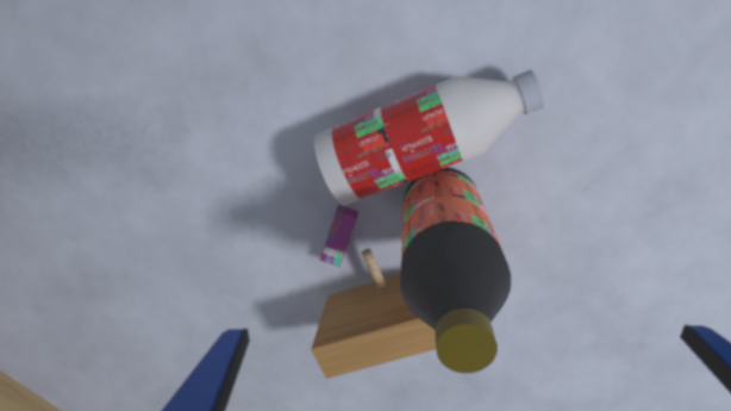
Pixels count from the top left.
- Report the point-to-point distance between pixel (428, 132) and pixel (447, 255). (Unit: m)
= 0.105
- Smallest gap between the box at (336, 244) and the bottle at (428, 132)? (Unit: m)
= 0.019
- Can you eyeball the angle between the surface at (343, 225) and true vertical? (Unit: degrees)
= 90
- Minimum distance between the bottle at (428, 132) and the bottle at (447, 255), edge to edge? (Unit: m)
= 0.006
